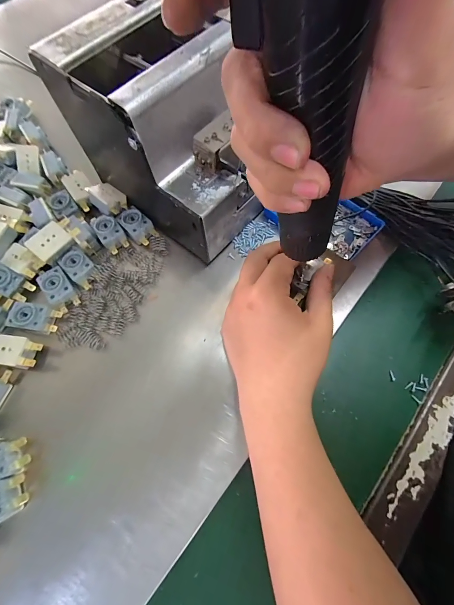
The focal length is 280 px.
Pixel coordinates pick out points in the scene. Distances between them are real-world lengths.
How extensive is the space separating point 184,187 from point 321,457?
9.51 inches

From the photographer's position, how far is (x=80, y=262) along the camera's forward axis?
289 mm

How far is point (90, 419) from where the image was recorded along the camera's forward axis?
44.8 cm

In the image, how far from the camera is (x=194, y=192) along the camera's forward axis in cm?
23.9

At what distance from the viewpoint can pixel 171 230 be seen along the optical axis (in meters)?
0.319

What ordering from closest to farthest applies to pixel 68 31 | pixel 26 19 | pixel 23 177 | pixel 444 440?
pixel 68 31 → pixel 444 440 → pixel 23 177 → pixel 26 19

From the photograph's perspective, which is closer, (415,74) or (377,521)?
(415,74)

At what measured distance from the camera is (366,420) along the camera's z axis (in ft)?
0.852

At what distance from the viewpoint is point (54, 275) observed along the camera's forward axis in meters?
0.285

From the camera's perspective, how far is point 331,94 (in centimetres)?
10.4

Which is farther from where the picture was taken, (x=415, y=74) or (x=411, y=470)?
(x=411, y=470)

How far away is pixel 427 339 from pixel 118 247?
0.346 metres

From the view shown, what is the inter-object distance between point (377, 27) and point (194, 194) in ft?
0.553

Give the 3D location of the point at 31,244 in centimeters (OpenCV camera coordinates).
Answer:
(-19.6, -5.8, 27.6)

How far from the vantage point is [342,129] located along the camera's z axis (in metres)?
0.116

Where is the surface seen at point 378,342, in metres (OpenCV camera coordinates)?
(0.158, 0.041, 0.287)

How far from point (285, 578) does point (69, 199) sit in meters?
0.398

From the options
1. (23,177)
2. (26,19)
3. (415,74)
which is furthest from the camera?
(26,19)

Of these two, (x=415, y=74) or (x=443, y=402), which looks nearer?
(x=415, y=74)

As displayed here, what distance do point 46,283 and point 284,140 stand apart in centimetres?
27.4

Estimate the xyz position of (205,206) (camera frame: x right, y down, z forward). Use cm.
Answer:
(-1.8, -8.1, 23.1)

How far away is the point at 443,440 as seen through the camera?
0.247 metres

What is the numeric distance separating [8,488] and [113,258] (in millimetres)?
223
